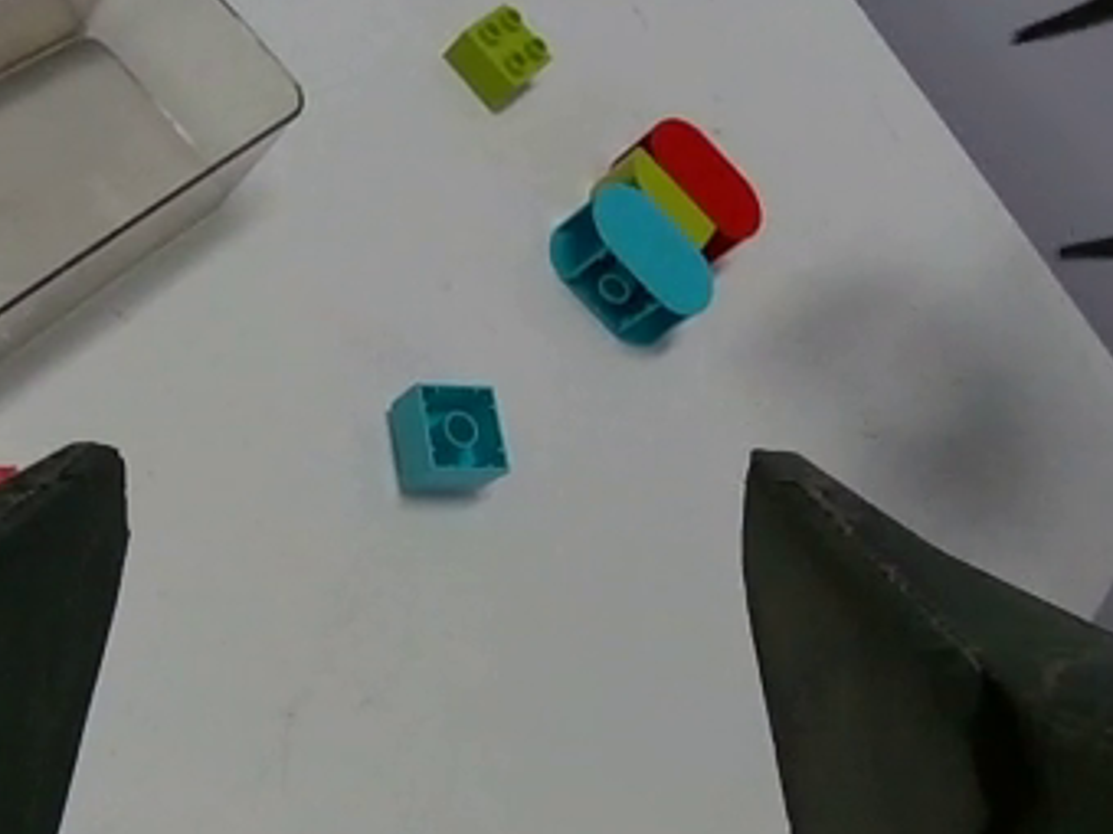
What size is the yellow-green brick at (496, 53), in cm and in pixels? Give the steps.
Actual size ≈ 3.2 cm
Endpoints: (474, 28), (526, 87)
Size in the image = √((526 − 474)² + (87 − 28)²) = 79 px
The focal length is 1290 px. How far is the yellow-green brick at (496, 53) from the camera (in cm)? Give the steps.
Distance from the camera = focal length × actual size ÷ size in the image = 1290 × 3.2 ÷ 79 = 52.3 cm
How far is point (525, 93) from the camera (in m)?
0.56
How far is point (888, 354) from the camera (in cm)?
62.3
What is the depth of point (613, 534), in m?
0.48
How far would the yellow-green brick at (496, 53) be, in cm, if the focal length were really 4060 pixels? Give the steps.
Distance from the camera = focal length × actual size ÷ size in the image = 4060 × 3.2 ÷ 79 = 164.5 cm
